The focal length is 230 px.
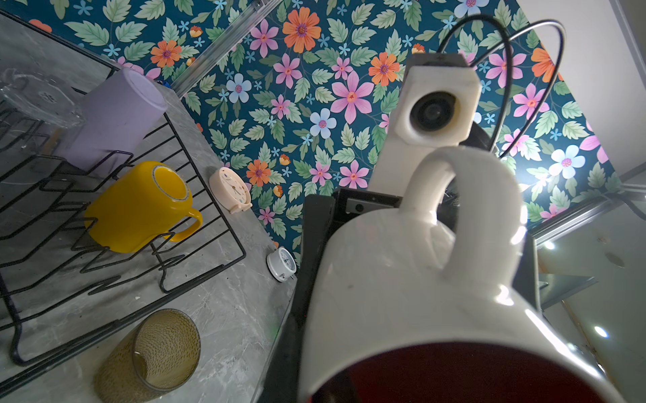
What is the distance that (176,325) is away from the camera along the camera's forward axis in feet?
0.87

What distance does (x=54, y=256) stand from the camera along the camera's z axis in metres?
0.25

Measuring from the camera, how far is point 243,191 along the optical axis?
2.225 feet

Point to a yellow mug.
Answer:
[140, 206]

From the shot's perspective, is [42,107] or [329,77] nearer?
[42,107]

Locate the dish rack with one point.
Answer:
(241,254)

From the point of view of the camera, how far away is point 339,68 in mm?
706

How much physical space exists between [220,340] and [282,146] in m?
0.56

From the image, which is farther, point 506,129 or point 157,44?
point 506,129

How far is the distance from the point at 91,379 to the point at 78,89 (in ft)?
1.46

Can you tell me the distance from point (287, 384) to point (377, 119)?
2.460ft

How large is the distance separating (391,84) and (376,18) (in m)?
0.18

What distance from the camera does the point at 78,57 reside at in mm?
449

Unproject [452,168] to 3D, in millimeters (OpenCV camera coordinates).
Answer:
(44, -10, 69)

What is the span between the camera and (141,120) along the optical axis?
30.4 centimetres

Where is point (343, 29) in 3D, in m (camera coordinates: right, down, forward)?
(0.101, -0.500, 0.688)

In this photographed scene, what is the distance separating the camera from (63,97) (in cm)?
24.0

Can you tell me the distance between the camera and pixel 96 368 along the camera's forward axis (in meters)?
0.23

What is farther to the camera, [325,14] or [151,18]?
[325,14]
